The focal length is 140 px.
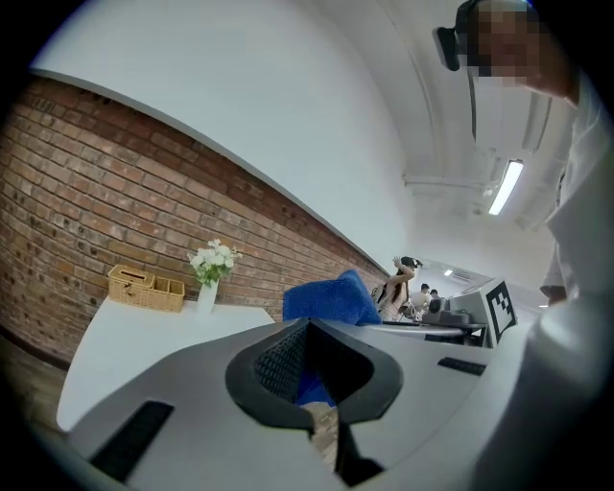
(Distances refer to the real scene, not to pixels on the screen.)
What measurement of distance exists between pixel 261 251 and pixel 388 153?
5.506 ft

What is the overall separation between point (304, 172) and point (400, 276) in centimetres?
143.2

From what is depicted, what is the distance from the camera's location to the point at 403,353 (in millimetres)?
53

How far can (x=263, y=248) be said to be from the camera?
813 millimetres

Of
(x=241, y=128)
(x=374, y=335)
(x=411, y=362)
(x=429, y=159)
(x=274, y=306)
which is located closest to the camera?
(x=411, y=362)

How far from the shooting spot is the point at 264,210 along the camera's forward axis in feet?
2.505

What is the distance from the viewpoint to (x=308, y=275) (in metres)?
1.116

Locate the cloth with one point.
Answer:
(328, 298)

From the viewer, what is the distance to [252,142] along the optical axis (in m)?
0.500

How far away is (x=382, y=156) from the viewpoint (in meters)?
1.242

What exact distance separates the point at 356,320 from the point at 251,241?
73.3cm

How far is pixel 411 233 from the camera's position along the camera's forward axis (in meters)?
2.918

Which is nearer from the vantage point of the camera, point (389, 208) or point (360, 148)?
point (360, 148)

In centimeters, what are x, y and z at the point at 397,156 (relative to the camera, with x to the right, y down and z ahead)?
(121.2, -120.5, 154.4)

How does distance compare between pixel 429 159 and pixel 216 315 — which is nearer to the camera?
pixel 216 315

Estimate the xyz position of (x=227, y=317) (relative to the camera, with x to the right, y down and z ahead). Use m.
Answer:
(-0.382, 0.345, 0.620)

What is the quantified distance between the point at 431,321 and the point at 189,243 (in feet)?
2.632

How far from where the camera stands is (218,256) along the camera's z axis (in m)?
0.509
